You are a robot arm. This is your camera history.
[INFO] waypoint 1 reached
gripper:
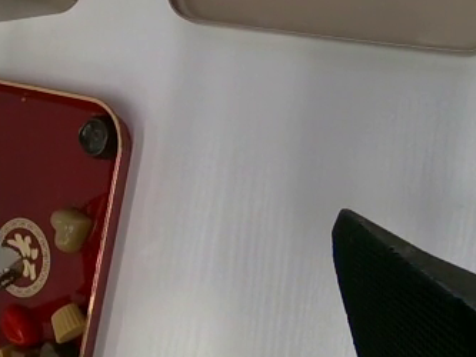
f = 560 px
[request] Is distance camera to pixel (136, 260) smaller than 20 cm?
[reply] no
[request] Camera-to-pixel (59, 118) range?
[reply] 36.9 cm
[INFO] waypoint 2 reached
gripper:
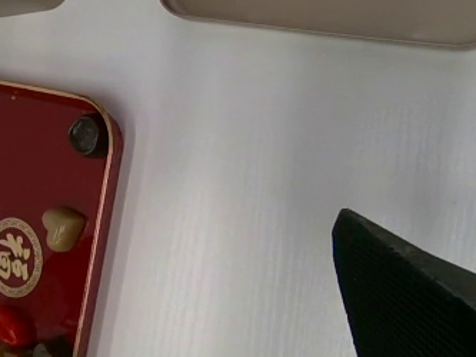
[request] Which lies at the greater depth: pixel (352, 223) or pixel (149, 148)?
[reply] pixel (149, 148)
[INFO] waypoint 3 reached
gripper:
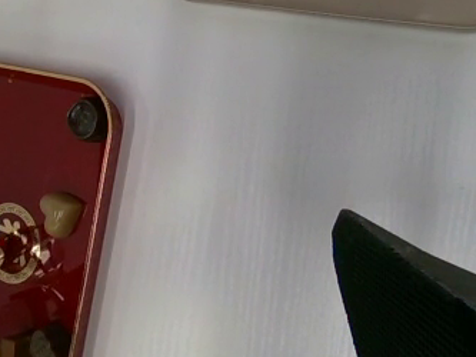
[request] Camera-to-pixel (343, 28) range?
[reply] 28.2 cm
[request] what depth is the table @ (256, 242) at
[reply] 30.3 cm
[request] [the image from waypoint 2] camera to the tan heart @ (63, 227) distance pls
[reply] 34.5 cm
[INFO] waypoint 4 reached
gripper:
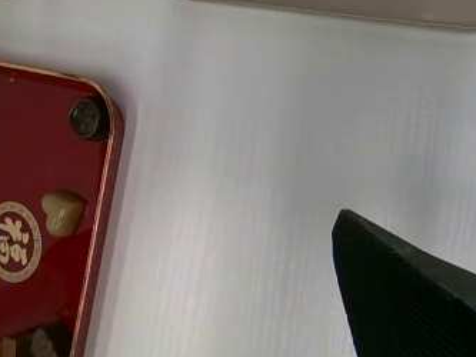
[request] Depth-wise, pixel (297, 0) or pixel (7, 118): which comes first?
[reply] pixel (297, 0)
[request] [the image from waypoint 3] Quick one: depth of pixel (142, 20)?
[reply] 32.8 cm
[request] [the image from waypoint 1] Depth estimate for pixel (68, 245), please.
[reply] 35.2 cm
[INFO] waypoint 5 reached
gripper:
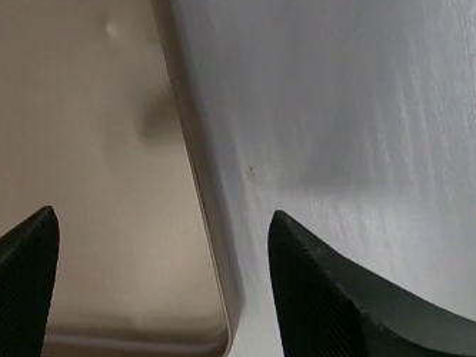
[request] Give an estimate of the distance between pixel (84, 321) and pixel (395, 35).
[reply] 15.3 cm
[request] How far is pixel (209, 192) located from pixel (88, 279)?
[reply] 6.5 cm
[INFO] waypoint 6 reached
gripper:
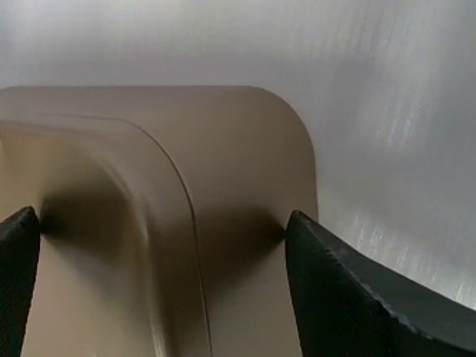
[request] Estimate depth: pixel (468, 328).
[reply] 7.7 cm
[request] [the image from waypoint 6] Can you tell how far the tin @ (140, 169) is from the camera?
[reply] 12.3 cm
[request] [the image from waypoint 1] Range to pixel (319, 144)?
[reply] 29.9 cm
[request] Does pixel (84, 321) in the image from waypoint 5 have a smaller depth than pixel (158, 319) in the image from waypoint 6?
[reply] no
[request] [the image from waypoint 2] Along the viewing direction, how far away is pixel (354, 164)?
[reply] 28.6 cm
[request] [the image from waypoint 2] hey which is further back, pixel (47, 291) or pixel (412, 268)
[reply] pixel (47, 291)
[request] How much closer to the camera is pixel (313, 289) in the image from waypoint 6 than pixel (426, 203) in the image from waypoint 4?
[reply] 14.9 cm
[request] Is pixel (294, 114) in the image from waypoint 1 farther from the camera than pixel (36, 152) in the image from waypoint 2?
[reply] no
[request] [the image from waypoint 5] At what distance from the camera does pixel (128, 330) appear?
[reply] 21.1 cm
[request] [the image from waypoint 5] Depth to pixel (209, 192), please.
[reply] 17.3 cm
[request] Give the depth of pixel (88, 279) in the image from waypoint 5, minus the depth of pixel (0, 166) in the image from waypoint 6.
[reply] 5.3 cm
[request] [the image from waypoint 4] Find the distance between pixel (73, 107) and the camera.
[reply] 33.1 cm
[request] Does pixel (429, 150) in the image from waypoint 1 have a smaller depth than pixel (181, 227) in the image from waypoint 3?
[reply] yes
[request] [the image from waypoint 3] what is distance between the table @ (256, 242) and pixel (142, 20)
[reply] 14.7 cm
